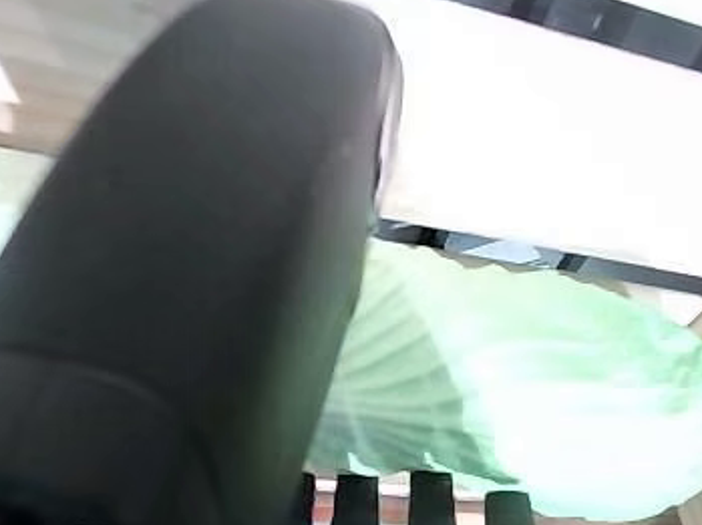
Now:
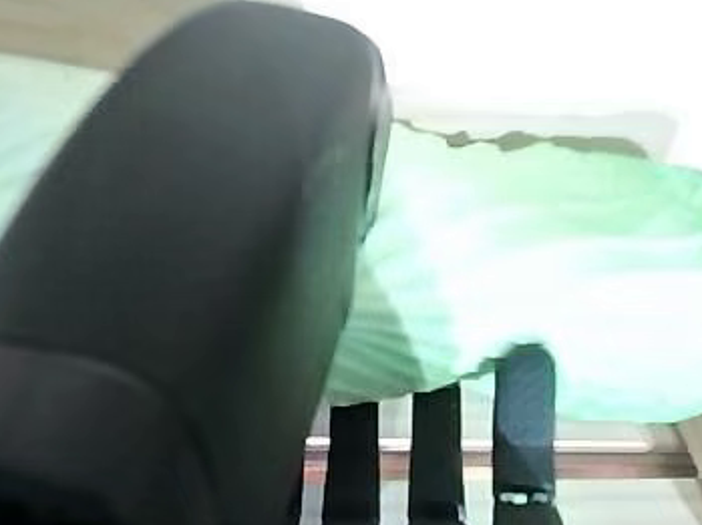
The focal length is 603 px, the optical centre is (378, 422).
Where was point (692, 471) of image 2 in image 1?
out of view
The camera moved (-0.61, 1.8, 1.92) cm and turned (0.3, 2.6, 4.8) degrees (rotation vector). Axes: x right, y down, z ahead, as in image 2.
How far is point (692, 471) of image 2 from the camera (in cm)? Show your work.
Same point in image 1: out of view, so can't triangulate
Depth by eye ~ 22.9 cm
